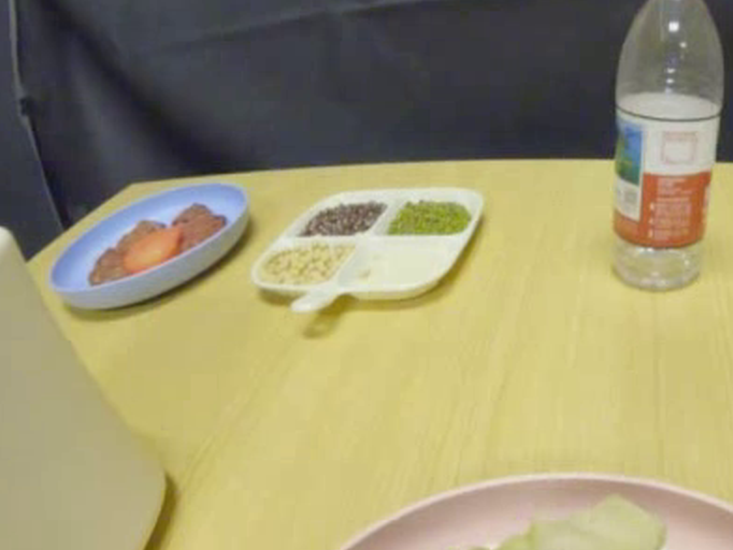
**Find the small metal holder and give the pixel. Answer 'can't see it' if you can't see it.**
can't see it

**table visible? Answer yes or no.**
yes

